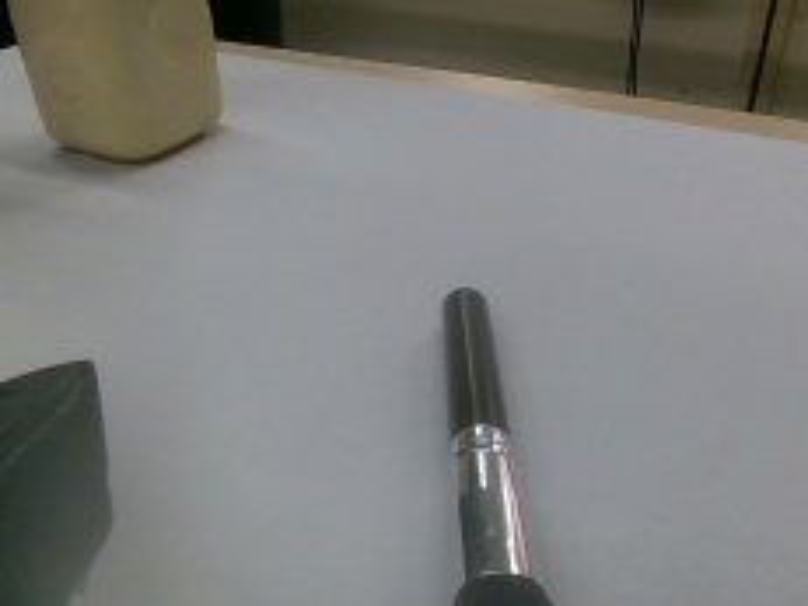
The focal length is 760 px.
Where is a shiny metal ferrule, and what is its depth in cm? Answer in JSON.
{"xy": [494, 555], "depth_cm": 17.2}
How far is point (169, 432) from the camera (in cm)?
23.2
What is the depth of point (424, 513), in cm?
20.3
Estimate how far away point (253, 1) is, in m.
1.388
